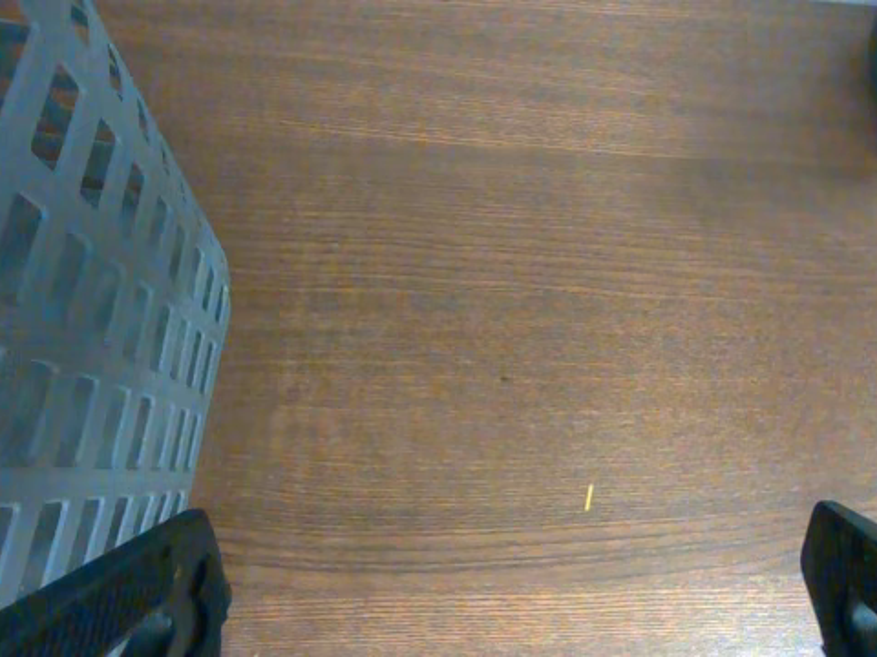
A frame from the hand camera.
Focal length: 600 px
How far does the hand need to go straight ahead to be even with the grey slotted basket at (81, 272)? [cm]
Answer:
10.5
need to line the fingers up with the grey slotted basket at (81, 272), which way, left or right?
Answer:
left
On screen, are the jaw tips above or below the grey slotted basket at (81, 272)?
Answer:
below
